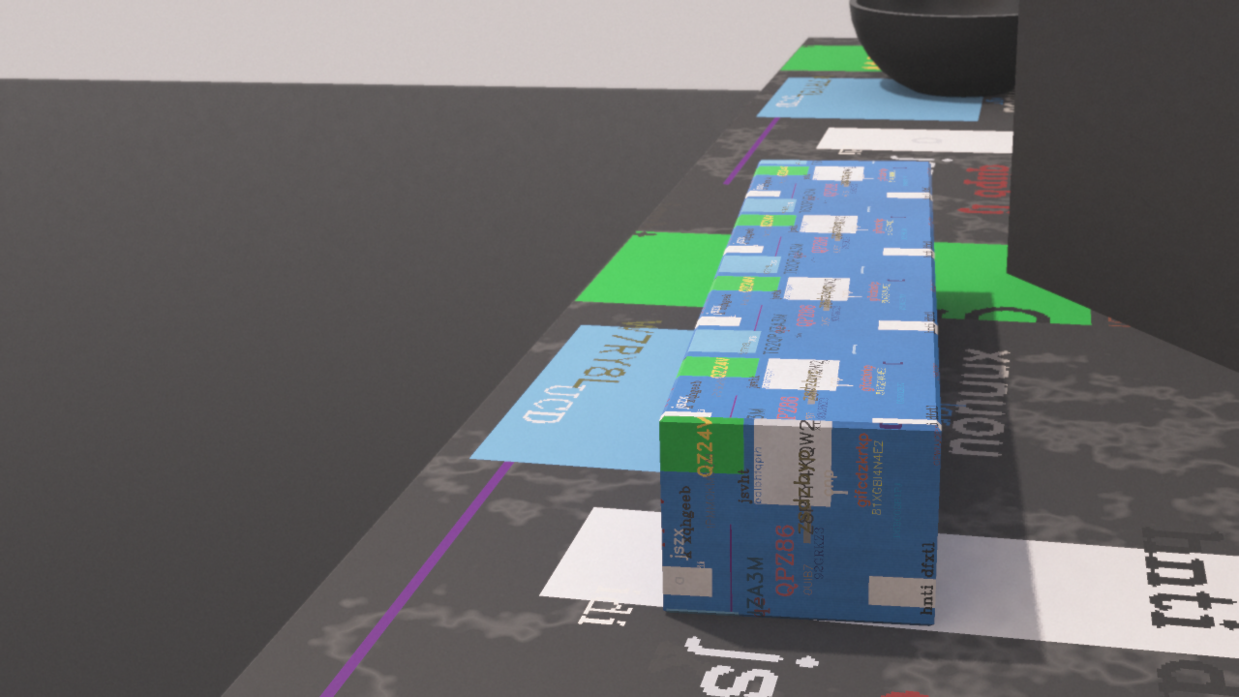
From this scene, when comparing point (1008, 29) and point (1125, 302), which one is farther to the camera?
point (1008, 29)

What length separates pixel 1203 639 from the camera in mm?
274

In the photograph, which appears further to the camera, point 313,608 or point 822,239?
point 822,239

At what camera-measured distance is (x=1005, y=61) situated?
691 mm

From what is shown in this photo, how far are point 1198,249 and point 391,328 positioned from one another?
2.73 meters

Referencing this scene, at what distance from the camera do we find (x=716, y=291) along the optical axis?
34.0 centimetres

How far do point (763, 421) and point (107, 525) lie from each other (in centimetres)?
215.3

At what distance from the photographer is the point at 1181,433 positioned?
1.172 ft

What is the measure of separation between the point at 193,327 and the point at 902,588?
9.672ft

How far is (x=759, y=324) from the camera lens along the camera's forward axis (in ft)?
1.05

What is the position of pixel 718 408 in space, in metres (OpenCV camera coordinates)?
(0.016, 0.010, 0.279)

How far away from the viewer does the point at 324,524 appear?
7.461ft

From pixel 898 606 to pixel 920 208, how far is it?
0.469 ft

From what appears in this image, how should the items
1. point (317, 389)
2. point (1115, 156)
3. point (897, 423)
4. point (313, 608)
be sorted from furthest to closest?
point (317, 389) > point (1115, 156) > point (313, 608) > point (897, 423)

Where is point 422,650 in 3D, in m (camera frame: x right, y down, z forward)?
(-0.032, 0.050, 0.278)

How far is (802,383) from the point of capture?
0.29 m

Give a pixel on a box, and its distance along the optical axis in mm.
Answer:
(811, 407), 278 mm

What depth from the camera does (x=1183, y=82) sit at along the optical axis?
15.49 inches
